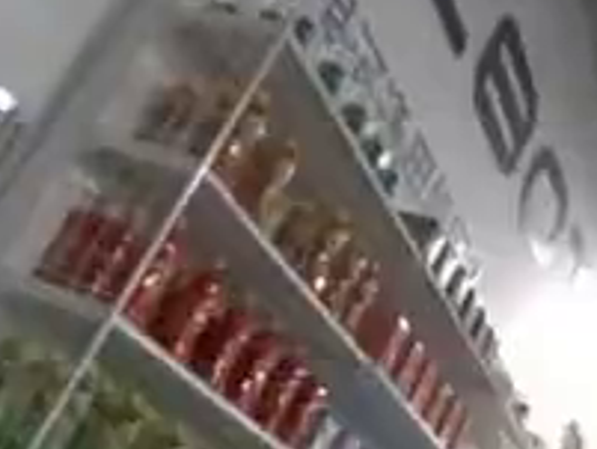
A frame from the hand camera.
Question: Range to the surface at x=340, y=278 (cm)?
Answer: 248.3 cm, roughly.

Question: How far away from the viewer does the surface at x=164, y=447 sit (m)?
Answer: 2.146 m, roughly.

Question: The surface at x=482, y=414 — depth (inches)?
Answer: Close to 153.8 in.

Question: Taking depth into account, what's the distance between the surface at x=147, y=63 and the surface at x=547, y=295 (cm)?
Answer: Roughly 341.4 cm.

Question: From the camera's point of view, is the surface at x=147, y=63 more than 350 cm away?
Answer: no

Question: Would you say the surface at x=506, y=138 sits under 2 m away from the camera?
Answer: no

